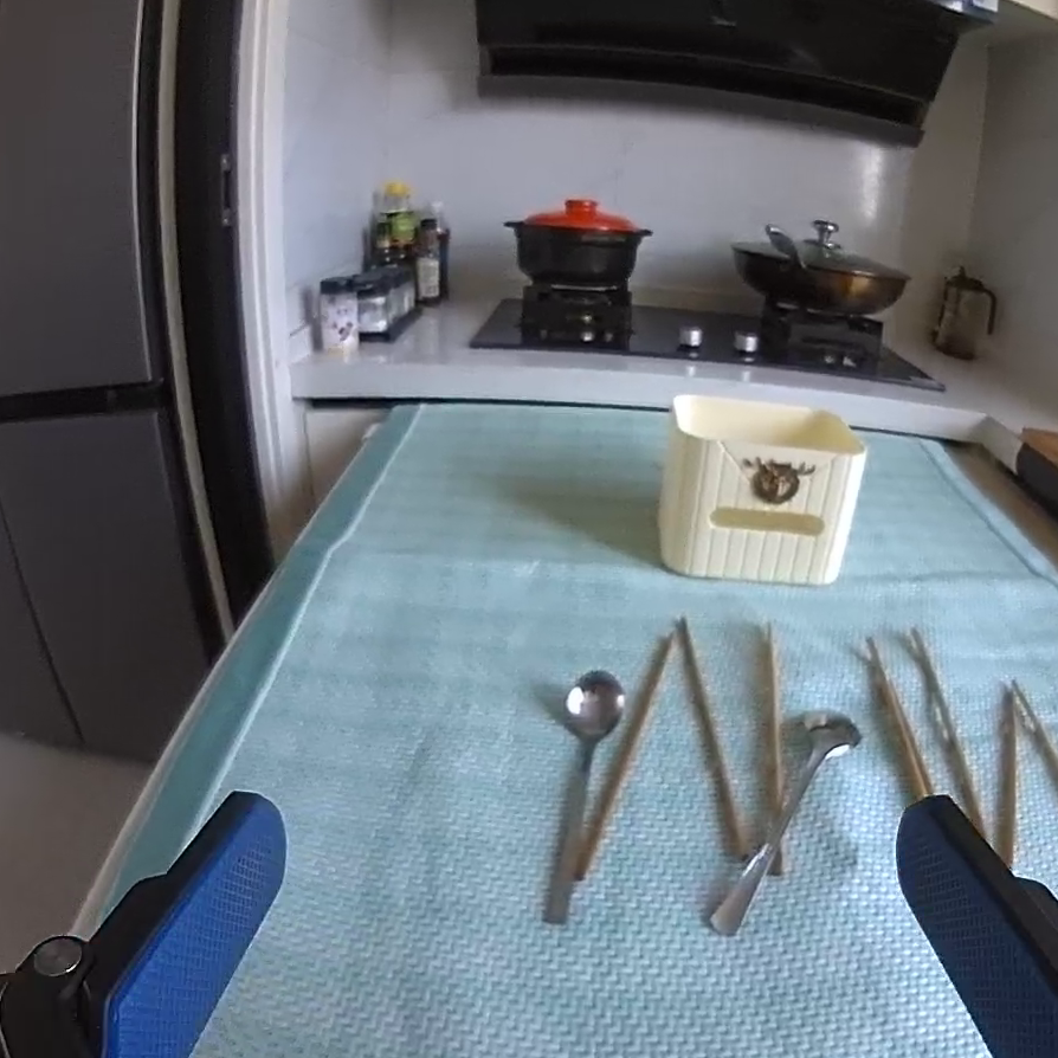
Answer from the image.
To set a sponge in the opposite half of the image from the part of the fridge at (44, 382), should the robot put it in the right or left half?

Right

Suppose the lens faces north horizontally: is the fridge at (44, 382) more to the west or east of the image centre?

West

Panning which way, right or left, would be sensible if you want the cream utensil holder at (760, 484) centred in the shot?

Right

